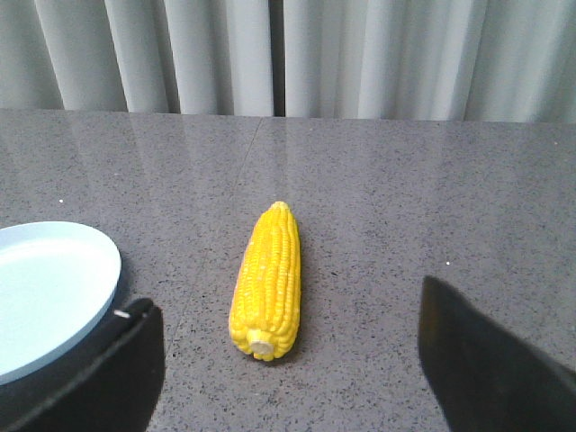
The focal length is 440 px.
I need to move sideways to line up with the plate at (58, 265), and the move is 21 cm left.
Along the tool axis, the plate sits beyond the tool tip by 27 cm.
With the gripper as reference, the corn sits to the left.
